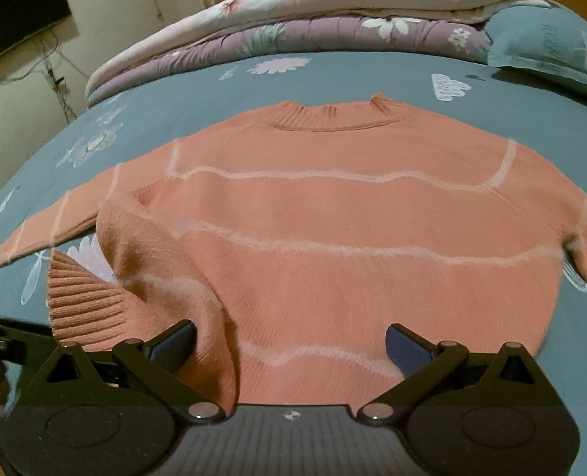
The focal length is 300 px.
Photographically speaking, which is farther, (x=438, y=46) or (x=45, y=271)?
(x=438, y=46)

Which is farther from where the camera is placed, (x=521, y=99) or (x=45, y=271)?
(x=521, y=99)

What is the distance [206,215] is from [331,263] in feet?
0.44

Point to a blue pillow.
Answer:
[559,52]

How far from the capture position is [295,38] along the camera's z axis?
67.0cm

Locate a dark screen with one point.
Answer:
[20, 20]

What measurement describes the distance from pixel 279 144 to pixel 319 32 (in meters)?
0.54

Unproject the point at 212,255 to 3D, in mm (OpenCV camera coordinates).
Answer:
(-65, 14, 230)

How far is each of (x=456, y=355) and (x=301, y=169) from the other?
23.8cm

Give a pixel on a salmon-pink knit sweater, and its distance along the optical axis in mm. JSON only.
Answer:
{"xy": [341, 230], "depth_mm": 219}

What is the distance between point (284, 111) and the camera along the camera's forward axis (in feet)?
1.24

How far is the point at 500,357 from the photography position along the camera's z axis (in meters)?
0.07

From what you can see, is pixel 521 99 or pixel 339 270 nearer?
pixel 339 270

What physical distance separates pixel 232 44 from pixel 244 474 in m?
0.97

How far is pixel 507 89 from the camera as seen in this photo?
15.20 inches

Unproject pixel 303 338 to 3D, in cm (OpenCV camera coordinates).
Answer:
(0.6, 6.0, 16.8)

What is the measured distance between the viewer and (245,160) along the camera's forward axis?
32.1 cm

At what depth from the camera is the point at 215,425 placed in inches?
1.99

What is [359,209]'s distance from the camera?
0.23 metres

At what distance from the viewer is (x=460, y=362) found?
2.86 inches

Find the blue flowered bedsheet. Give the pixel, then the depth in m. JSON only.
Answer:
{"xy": [500, 103], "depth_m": 0.345}
